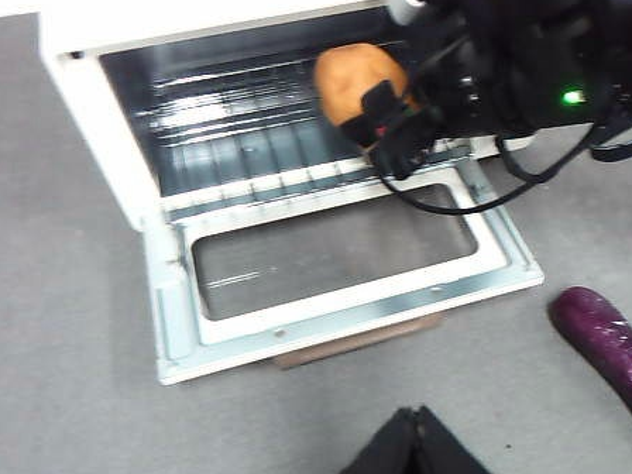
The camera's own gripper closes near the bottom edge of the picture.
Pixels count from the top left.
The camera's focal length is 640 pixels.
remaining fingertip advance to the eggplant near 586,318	14 inches
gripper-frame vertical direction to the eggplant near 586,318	down
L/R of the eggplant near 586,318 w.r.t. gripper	right
